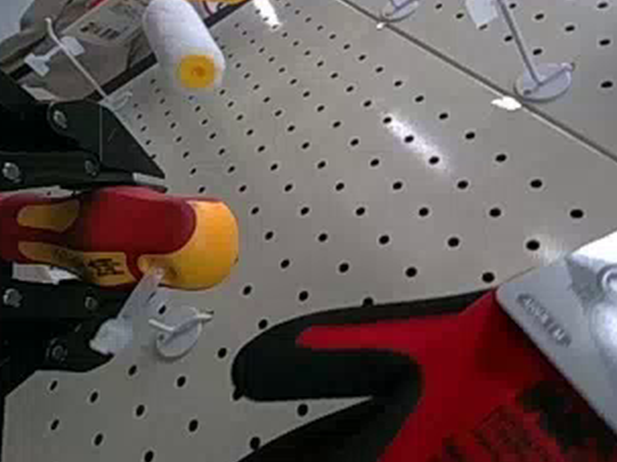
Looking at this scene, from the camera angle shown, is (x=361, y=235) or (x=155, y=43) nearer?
(x=361, y=235)

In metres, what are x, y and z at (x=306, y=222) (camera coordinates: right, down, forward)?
(-0.001, -0.005, 0.295)

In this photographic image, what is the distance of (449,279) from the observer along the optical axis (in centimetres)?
23.0

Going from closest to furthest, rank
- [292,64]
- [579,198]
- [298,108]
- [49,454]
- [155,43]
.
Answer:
[579,198] < [49,454] < [155,43] < [298,108] < [292,64]

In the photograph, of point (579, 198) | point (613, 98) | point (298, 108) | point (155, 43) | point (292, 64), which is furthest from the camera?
point (292, 64)

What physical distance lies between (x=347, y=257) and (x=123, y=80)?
42.4 centimetres

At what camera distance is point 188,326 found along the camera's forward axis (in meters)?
0.281

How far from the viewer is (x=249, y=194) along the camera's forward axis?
33.7 cm

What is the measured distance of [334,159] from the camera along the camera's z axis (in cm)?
31.9

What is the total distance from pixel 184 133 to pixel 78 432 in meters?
0.266

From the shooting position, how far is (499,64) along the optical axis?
305 millimetres

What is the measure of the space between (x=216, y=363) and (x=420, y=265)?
5.13 inches

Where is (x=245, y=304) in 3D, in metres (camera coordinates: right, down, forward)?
(-0.038, 0.045, 0.277)

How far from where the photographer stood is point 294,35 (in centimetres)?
45.3

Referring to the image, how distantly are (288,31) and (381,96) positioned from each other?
0.181 meters

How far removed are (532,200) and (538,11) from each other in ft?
0.582

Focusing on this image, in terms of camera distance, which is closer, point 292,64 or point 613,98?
point 613,98

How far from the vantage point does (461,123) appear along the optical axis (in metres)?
0.289

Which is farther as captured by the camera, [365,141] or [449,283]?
[365,141]

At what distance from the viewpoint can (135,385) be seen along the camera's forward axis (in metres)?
0.277

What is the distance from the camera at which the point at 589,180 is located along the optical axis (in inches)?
9.00

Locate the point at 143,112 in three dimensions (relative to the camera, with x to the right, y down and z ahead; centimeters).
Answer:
(-17.6, -12.7, 49.0)

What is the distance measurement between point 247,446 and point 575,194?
0.712 ft
